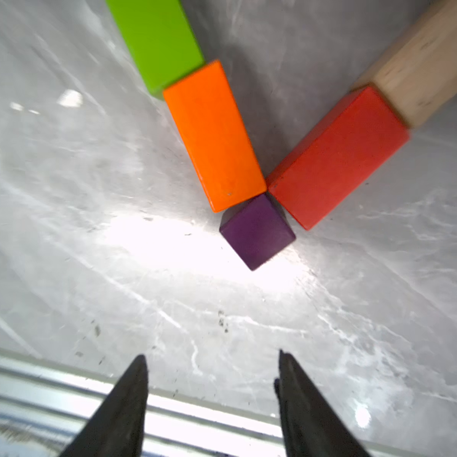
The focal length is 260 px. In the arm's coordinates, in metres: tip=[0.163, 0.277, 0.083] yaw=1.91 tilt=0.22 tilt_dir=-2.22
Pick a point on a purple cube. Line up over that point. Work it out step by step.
Purple cube: at (258, 234)
Going straight down, the gripper lands at: (218, 271)
Gap right in the image ≈ 0.021 m
Gap up in the image ≈ 0.035 m
Image right, in the arm's axes = (cos(yaw), sin(yaw)) = (cos(1.91), sin(1.91)) = (-0.333, 0.943)
Image up, in the arm's axes = (-sin(yaw), cos(yaw)) = (-0.943, -0.333)
Move = gap right × image right + gap up × image up = 0.021 × (-0.333, 0.943) + 0.035 × (-0.943, -0.333) = (-0.040, 0.008) m
Goal = tip + move = (0.163, 0.277) + (-0.040, 0.008) = (0.123, 0.285) m
Distance to move = √((-0.040)² + 0.008²) = 0.041 m
Lined up to begin with (within 0.02 m)? 0.041 ≥ 0.02, so no
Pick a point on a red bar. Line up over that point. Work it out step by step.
Red bar: at (357, 137)
Going straight down, the gripper lands at: (218, 271)
Gap right in the image ≈ 0.062 m
Gap up in the image ≈ 0.079 m
Image right, in the arm's axes = (cos(yaw), sin(yaw)) = (cos(1.91), sin(1.91)) = (-0.333, 0.943)
Image up, in the arm's axes = (-sin(yaw), cos(yaw)) = (-0.943, -0.333)
Move = gap right × image right + gap up × image up = 0.062 × (-0.333, 0.943) + 0.079 × (-0.943, -0.333) = (-0.095, 0.032) m
Goal = tip + move = (0.163, 0.277) + (-0.095, 0.032) = (0.068, 0.309) m
Distance to move = √((-0.095)² + 0.032²) = 0.100 m
Lined up to begin with (within 0.02 m)? 0.100 ≥ 0.02, so no
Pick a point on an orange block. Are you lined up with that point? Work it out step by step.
Orange block: at (199, 97)
Going straight down, the gripper lands at: (218, 271)
Gap right in the image ≈ -0.009 m
Gap up in the image ≈ 0.094 m
Image right, in the arm's axes = (cos(yaw), sin(yaw)) = (cos(1.91), sin(1.91)) = (-0.333, 0.943)
Image up, in the arm's axes = (-sin(yaw), cos(yaw)) = (-0.943, -0.333)
Move = gap right × image right + gap up × image up = -0.009 × (-0.333, 0.943) + 0.094 × (-0.943, -0.333) = (-0.086, -0.040) m
Goal = tip + move = (0.163, 0.277) + (-0.086, -0.040) = (0.077, 0.237) m
Distance to move = √((-0.086)² + (-0.040)²) = 0.095 m
Lined up (within 0.02 m)? 0.095 ≥ 0.02, so no
